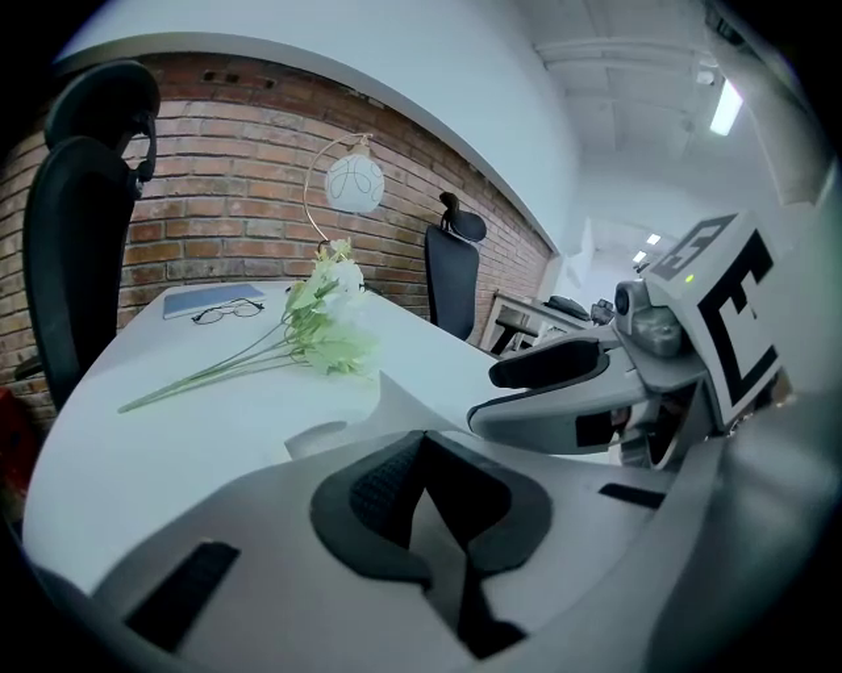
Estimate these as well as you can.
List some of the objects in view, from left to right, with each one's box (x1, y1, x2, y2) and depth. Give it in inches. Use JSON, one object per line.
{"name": "white globe lamp", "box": [303, 134, 384, 242], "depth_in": 12.6}
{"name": "white artificial flower", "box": [316, 292, 364, 323], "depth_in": 7.3}
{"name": "white artificial flower", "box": [326, 259, 363, 294], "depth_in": 8.8}
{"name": "white artificial flower", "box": [329, 239, 351, 258], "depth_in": 9.5}
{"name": "black office chair", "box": [425, 192, 538, 355], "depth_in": 30.5}

